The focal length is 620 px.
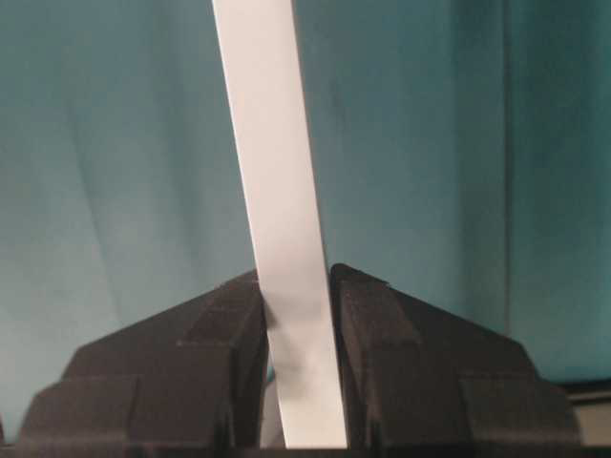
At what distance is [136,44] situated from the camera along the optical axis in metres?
0.458

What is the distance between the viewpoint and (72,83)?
46.8 cm

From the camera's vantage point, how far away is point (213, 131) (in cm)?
47.8

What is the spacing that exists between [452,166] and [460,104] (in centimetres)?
4.8

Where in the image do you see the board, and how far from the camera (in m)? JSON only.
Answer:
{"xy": [268, 125], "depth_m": 0.121}

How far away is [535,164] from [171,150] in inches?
11.09

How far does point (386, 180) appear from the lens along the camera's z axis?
1.602ft

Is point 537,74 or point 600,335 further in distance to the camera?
point 600,335

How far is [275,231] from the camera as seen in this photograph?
0.419 feet

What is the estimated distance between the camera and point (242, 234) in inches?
19.82

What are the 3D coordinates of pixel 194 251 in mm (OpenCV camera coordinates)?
(-88, 11, 509)

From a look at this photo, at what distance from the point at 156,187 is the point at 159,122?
5.2 cm

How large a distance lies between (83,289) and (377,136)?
0.898 ft

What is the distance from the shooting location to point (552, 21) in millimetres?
446

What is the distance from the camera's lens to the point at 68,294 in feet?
1.717

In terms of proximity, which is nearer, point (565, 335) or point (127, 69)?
point (127, 69)

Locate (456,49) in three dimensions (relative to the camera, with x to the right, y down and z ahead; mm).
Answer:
(114, -138, 454)
